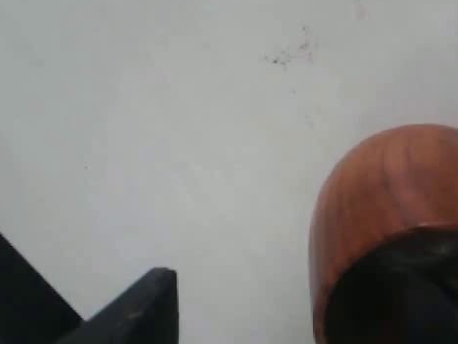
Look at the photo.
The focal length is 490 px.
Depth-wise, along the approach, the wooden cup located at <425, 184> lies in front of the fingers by 1.4 centimetres.
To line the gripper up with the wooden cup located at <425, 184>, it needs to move 3.4 centimetres right.
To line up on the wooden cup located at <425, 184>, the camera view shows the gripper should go up.
